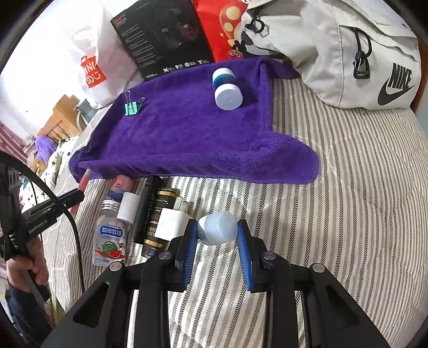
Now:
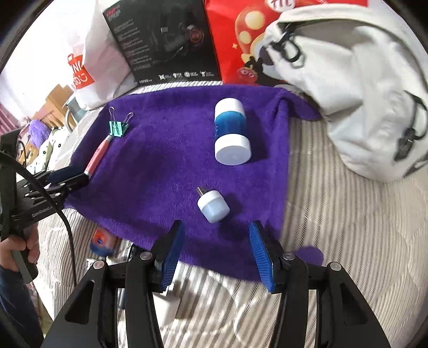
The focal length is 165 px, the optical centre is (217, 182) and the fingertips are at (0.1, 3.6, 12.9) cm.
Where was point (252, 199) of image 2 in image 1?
[247, 126]
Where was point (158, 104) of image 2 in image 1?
[166, 85]
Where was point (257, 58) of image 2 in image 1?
[240, 41]
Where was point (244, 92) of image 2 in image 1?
[232, 64]
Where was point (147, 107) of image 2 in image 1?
[157, 89]
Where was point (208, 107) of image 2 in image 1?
[206, 81]
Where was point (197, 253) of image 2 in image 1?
[207, 168]
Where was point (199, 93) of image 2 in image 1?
[198, 71]
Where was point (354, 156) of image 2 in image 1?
[326, 89]
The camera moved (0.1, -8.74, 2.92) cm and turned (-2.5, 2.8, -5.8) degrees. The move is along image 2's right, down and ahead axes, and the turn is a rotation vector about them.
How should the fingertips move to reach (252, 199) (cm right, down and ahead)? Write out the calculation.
Match in image 1: (247, 126)
Lens distortion: small
Corrected for the turn = (247, 126) rotated by (2.5, -2.8, 5.8) degrees = (245, 121)
Disparity in y = 121 - 199 = -78 px
Pixels from centre = 121 - 182 = -61 px
Depth = (focal length · move down - pixels from centre · move ahead) / disparity = (165 · (-8.74) - (-61) · 2.92) / (-78) = (-1442.1 - (-178.12)) / (-78) = -1263.98 / (-78) = 16.2 cm
Right of the camera = (x - centre x) · depth / focal length = (252 - 217) · 16.2 / 165 = 3.4 cm
Down from the camera = (y - centre y) · depth / focal length = (199 - 182) · 16.2 / 165 = 1.7 cm
From the fingertips = (right, down, depth) - fingertips = (3.4, 1.7, 16.2) - (0.1, 3.6, 12.9) = (3.3, -1.9, 3.3) cm
Between the fingers? no
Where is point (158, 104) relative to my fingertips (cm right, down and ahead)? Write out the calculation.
Match in image 1: (166, 85)
Lens distortion: too large to triangulate
Estimated depth ≈ 23.7 cm
Right of the camera ≈ -9.7 cm
Down from the camera ≈ -12.8 cm
From the fingertips = (right, down, depth) - fingertips = (-9.7, -12.8, 23.7) - (0.1, 3.6, 12.9) = (-9.8, -16.4, 10.8) cm
Between the fingers? no
